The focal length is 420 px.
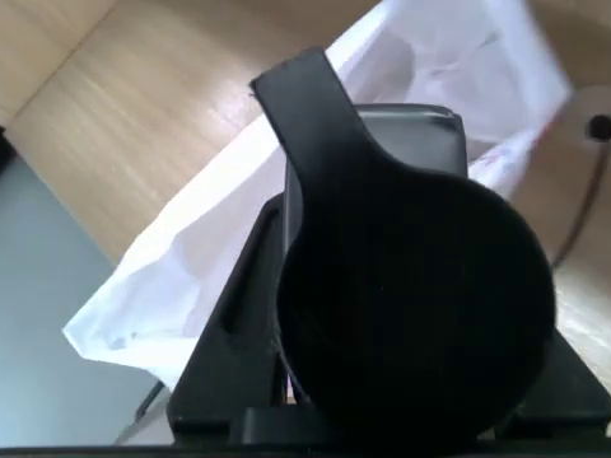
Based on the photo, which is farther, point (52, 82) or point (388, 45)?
point (52, 82)

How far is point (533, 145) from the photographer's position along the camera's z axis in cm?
34.3

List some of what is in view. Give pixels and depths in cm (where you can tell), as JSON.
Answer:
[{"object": "bag", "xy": [208, 293]}, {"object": "counter", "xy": [602, 129], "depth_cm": 33.4}, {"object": "box", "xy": [424, 129]}]

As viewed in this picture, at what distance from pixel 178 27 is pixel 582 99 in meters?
0.449

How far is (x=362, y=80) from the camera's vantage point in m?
0.298

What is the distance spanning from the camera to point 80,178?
470 millimetres

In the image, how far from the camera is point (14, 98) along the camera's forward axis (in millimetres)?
548

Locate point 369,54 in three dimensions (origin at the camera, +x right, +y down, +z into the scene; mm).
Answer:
(44, -120, 284)

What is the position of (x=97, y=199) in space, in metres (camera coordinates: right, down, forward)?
(-0.223, -0.032, 0.453)

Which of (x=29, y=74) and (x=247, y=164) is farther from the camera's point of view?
(x=29, y=74)

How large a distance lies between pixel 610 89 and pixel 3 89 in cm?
67.3

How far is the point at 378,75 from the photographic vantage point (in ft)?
0.987

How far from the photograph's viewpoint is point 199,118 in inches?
17.87

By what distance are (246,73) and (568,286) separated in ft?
1.225

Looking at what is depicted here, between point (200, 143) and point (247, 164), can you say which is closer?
point (247, 164)

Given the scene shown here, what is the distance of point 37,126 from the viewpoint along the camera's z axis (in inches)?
20.50

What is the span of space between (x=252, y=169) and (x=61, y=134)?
1.082 ft

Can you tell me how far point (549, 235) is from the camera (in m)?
0.318
